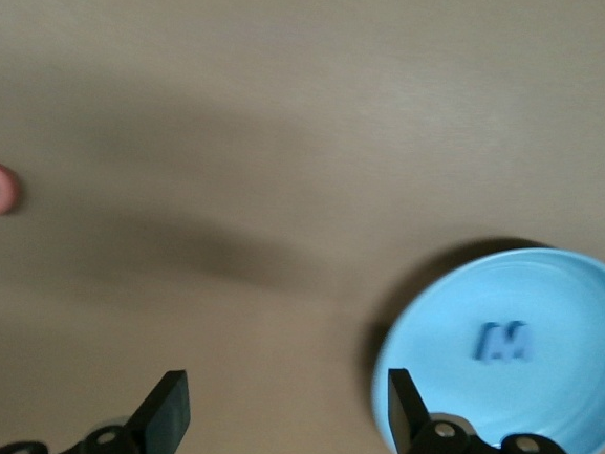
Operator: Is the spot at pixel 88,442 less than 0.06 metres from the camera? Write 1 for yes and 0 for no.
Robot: 0
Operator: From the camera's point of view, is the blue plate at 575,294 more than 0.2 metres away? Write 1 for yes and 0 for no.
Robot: 1
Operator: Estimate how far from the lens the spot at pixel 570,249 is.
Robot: 0.276 metres
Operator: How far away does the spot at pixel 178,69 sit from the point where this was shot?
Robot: 0.239 metres
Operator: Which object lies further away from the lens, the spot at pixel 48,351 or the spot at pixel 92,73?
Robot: the spot at pixel 48,351
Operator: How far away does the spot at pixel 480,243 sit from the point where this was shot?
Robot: 0.273 metres
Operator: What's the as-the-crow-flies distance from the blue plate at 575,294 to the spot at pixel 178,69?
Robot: 0.303 metres
